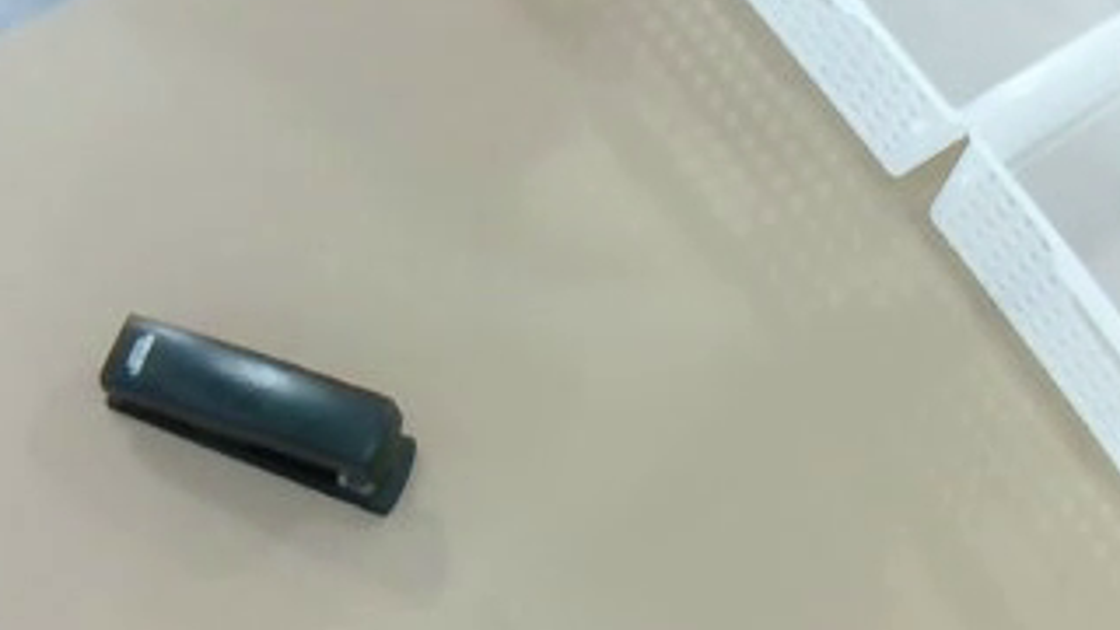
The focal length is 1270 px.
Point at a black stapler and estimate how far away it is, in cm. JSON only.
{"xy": [316, 432], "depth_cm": 43.2}
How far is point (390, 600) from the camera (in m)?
0.473
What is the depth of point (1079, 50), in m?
0.517
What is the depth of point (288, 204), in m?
0.517
